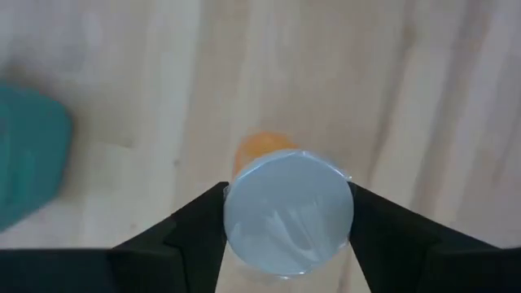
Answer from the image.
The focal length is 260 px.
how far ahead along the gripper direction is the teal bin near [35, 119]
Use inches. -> 4.6
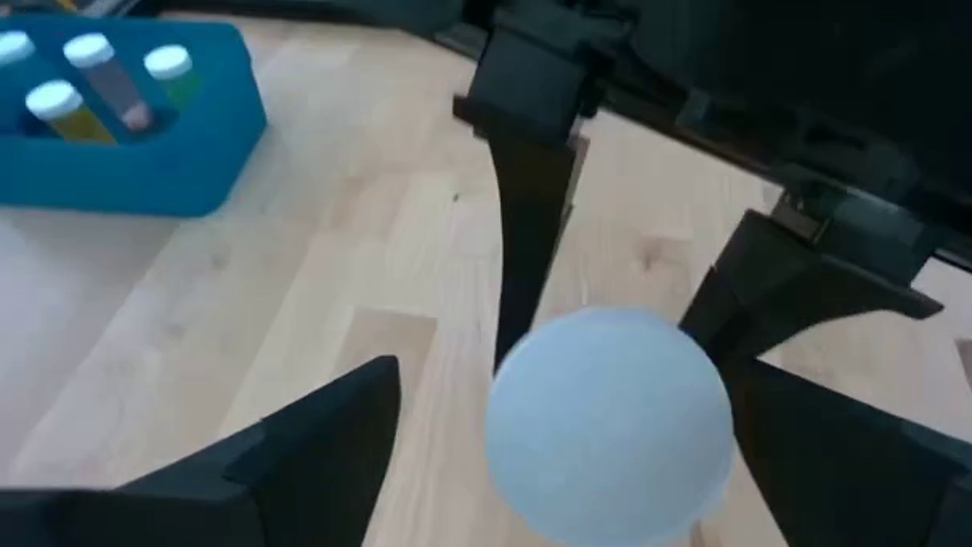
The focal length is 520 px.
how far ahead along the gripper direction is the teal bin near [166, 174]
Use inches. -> 8.3
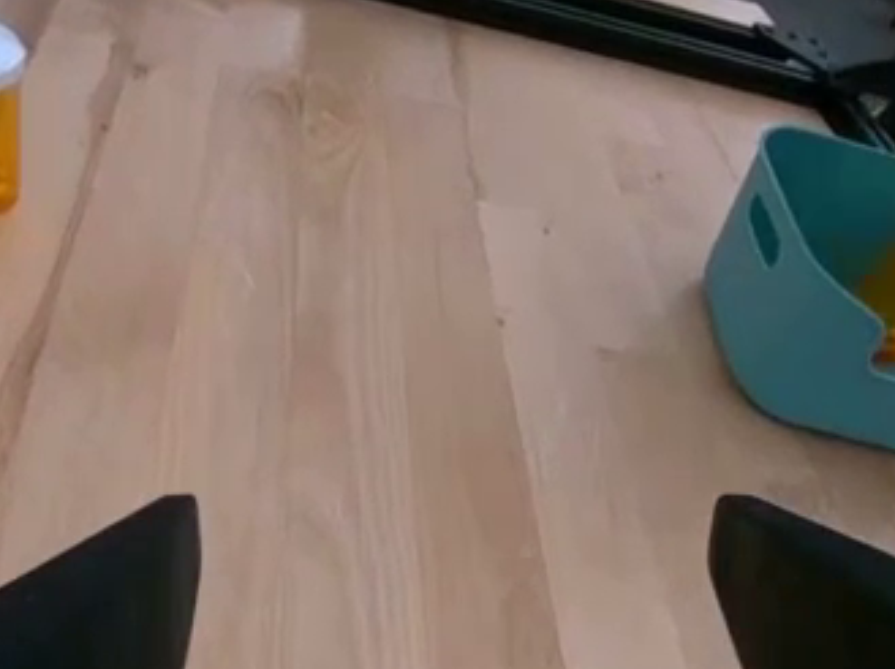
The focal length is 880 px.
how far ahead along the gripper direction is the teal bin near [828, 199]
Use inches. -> 14.0
